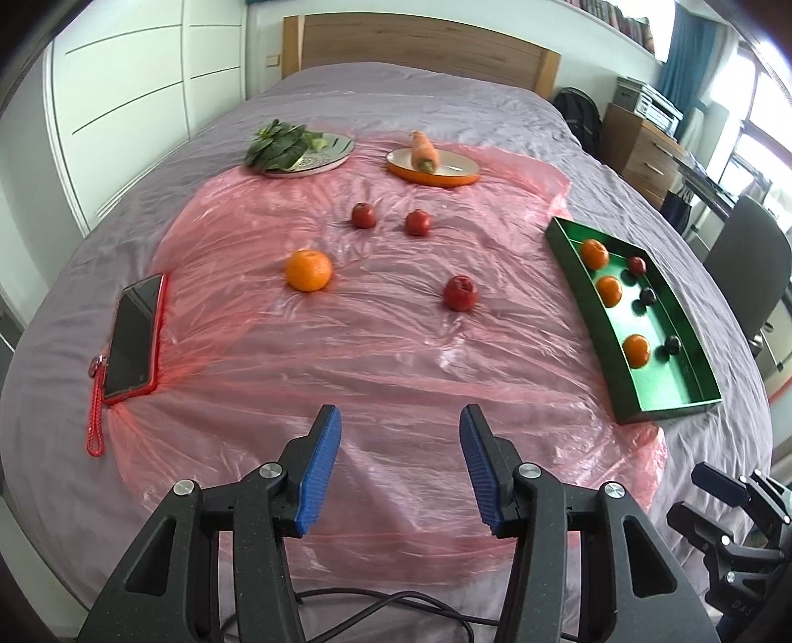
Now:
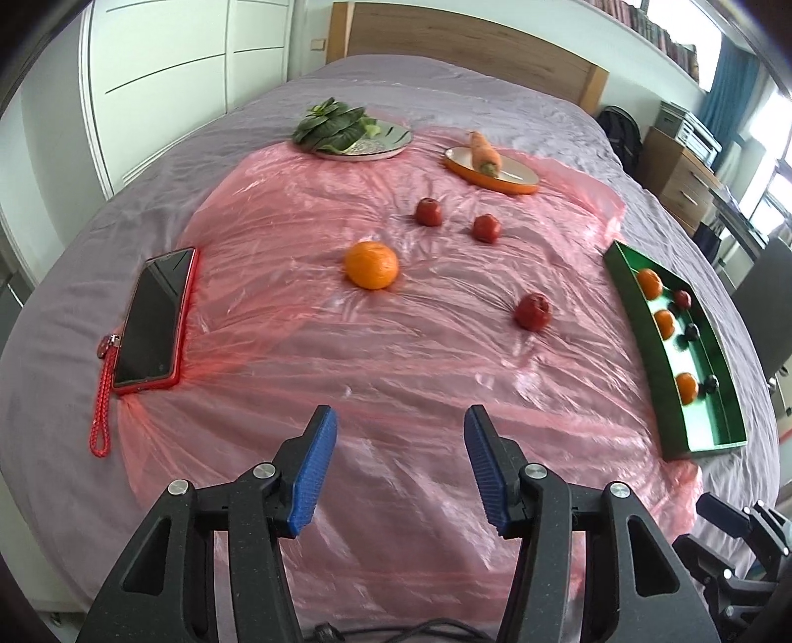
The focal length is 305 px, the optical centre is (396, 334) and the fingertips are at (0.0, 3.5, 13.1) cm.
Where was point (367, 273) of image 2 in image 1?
[302, 278]
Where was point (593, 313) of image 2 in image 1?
[528, 288]
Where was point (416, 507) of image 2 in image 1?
[347, 473]
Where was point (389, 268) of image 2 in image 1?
[321, 271]
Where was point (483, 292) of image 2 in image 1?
[411, 281]
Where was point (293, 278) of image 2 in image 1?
[243, 290]
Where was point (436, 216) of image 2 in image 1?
[368, 218]
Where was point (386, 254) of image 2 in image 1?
[319, 260]
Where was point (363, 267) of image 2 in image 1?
[298, 274]
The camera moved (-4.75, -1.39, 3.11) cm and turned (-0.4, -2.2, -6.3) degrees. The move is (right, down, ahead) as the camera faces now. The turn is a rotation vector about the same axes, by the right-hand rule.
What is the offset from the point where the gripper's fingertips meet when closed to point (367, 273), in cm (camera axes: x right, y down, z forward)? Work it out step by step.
In image 1: (302, 278)
Lens distortion: too large to triangulate
Depth ≈ 24.3 cm
Right of the camera = (x - centre x) · depth / focal length = (367 - 396) · 24.3 / 305 = -2.3 cm
Down from the camera = (y - centre y) · depth / focal length = (273 - 334) · 24.3 / 305 = -4.9 cm
Offset = (right, down, depth) - fingertips = (-2.3, -4.9, 24.3) - (0.0, 3.5, 13.1) = (-2.3, -8.4, 11.2) cm
Is that point where the fingertips would close? no
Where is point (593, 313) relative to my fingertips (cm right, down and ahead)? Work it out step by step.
In image 1: (528, 288)
Lens distortion: too large to triangulate
Depth ≈ 27.2 cm
Right of the camera ≈ 20.7 cm
Down from the camera ≈ -2.1 cm
Offset = (right, down, depth) - fingertips = (20.7, -2.1, 27.2) - (0.0, 3.5, 13.1) = (20.7, -5.6, 14.1) cm
Is that point where the fingertips would close? no
